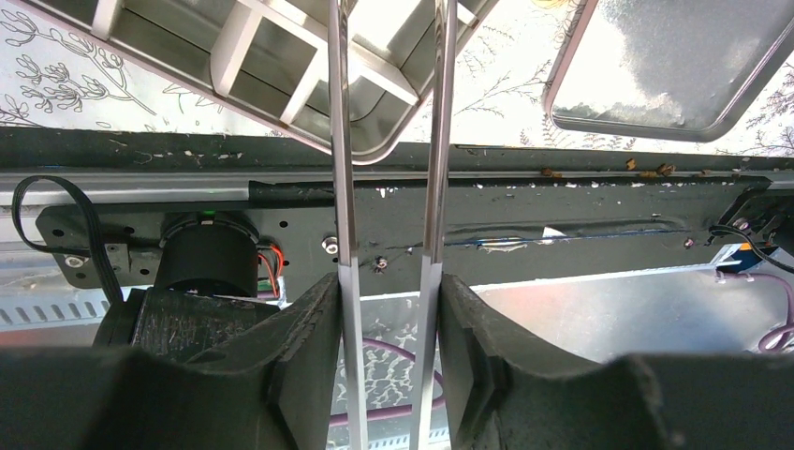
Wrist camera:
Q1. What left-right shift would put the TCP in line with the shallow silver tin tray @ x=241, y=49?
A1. 6.7cm left, approximately.

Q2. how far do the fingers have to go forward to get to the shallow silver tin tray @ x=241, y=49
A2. Around 9.2cm to go.

